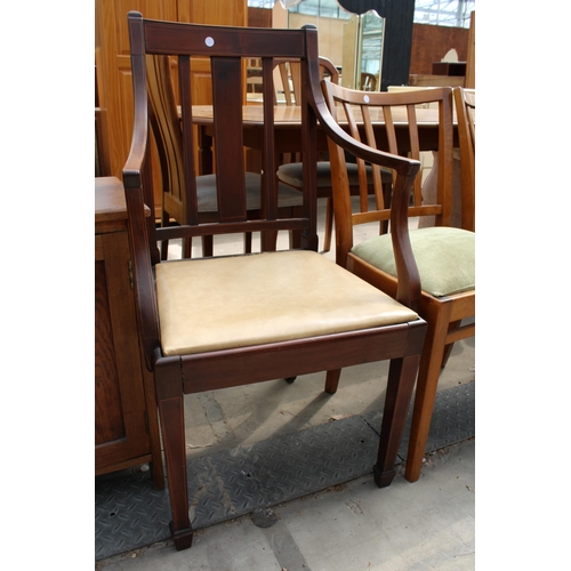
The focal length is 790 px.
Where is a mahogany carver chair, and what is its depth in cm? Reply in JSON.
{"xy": [256, 290], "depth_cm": 172.1}
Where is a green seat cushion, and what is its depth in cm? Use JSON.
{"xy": [431, 258], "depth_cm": 187.1}
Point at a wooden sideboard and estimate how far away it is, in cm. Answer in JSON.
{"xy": [120, 348], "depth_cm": 169.6}
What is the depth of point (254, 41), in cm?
187.7
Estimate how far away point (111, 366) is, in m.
1.707
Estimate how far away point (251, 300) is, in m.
1.672
